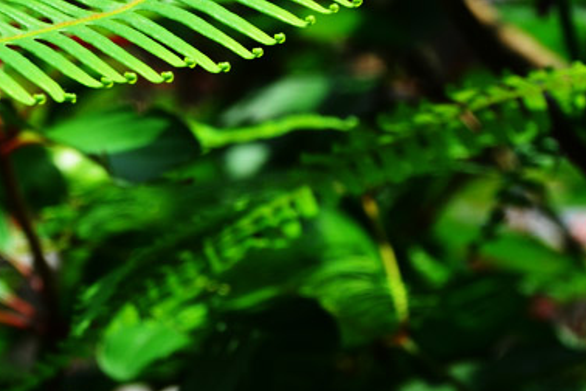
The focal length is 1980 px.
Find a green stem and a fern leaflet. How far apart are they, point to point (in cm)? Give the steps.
Green stem: pixel (388, 261), depth ≈ 43.4 cm
Fern leaflet: pixel (68, 2), depth ≈ 31.8 cm
Difference in the image plane ≈ 9.2 cm
Depth difference = 43.4 - 31.8 = 11.6 cm
Total distance = sqrt(difference in the image plane^2 + depth difference^2) = sqrt(9.2^2 + 11.6^2) = 14.8 cm
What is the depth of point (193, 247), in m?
0.384
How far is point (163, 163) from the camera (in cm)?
39.4
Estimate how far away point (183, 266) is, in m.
0.374
